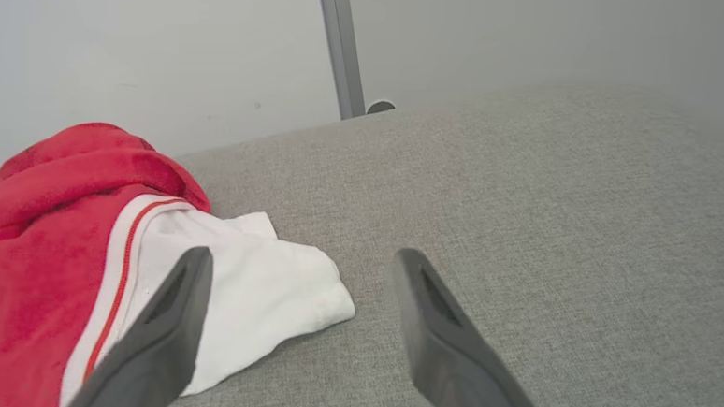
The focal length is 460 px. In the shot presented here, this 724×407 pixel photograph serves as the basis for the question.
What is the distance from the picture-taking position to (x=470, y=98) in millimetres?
409

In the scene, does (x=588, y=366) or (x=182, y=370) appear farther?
(x=588, y=366)

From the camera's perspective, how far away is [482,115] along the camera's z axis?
373mm

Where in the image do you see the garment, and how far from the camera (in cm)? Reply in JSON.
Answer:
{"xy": [8, 295], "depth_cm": 20.4}

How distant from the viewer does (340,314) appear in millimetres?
211

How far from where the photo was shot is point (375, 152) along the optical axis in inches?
13.29

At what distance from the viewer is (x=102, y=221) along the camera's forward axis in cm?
22.4

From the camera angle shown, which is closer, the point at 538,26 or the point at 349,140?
the point at 349,140

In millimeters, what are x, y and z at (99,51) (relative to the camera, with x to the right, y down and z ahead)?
(-297, -172, 484)

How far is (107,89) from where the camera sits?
20.01 inches

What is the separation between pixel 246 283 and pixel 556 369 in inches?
5.22

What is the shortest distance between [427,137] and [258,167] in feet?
0.414

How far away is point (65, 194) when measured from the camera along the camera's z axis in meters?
0.229

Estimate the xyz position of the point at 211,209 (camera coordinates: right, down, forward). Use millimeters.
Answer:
(-99, 4, 298)

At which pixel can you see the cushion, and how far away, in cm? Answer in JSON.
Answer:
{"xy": [589, 218], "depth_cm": 25.9}

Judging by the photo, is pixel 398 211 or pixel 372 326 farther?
pixel 398 211

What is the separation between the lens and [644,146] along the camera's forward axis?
312 mm

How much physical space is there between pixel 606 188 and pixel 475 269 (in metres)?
0.101

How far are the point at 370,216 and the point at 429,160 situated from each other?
0.071 metres
